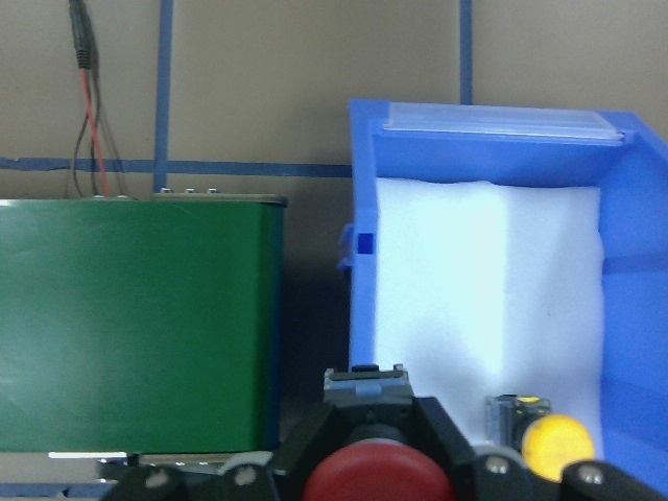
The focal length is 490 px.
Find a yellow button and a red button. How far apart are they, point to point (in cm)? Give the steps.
Yellow button: at (557, 440), depth ≈ 25.7 cm
Red button: at (365, 470), depth ≈ 12.2 cm
Offset across the image ≈ 11.9 cm
Depth offset = 25.7 − 12.2 = 13.5 cm
Distance = √(offset across the image² + depth offset²) = √(11.9² + 13.5²) = 18.0 cm
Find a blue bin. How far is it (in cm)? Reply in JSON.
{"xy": [606, 150], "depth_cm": 32.1}
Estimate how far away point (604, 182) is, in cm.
34.6
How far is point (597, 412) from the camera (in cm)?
33.9
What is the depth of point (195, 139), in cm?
37.2
